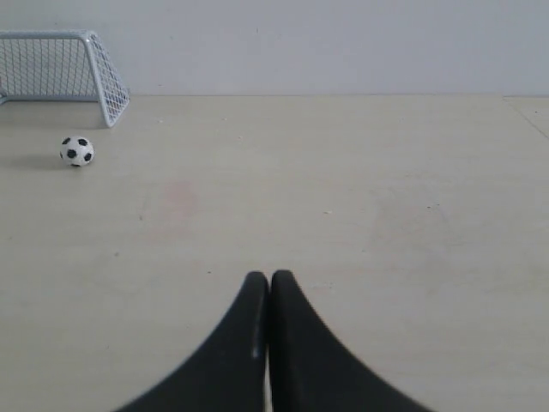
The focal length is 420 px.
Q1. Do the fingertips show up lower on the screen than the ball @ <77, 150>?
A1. Yes.

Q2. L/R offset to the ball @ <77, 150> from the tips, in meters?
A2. That's 0.217 m left.

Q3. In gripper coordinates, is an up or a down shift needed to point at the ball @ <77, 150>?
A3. It's down.

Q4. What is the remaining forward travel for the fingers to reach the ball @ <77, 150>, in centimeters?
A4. About 36.9 cm along the axis.

